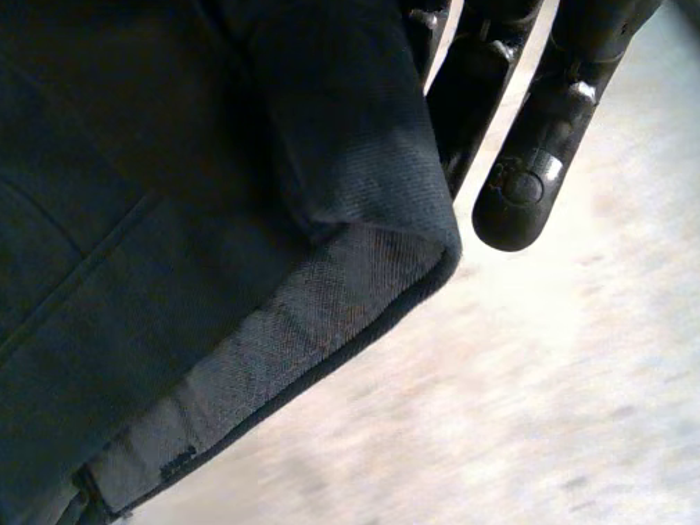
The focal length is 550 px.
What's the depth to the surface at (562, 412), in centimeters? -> Approx. 66.6 centimeters.
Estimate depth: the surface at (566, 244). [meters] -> Approx. 0.780 meters.
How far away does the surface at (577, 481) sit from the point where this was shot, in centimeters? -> Approx. 63.9 centimeters.
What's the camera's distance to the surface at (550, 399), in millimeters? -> Approx. 667 millimeters.
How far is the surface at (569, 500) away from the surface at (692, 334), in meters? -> Approx. 0.359 meters.
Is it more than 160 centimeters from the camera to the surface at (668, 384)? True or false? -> False.
